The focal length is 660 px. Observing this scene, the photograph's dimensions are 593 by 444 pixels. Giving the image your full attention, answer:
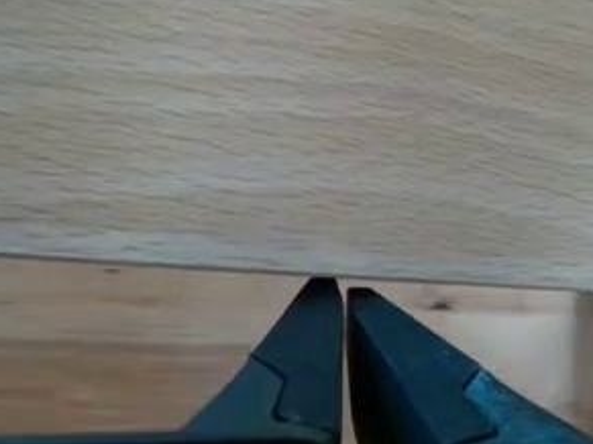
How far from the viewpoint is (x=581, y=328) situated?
310 millimetres

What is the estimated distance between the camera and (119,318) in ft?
0.753

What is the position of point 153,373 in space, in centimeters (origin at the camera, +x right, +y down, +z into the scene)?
(-5.0, 5.3, 23.3)

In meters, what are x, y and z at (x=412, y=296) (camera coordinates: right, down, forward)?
(0.048, 0.031, 0.277)

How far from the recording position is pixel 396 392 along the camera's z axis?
0.074 metres

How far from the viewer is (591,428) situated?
1.011ft

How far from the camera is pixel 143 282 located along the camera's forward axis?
0.766 ft

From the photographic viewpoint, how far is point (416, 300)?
0.910 feet

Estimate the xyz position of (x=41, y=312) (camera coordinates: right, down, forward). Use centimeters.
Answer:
(-8.4, 3.0, 22.0)

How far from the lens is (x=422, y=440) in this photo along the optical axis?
0.217 feet

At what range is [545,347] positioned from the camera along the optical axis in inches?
11.86

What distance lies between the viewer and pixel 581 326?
310 millimetres

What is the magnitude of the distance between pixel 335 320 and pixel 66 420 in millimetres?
164
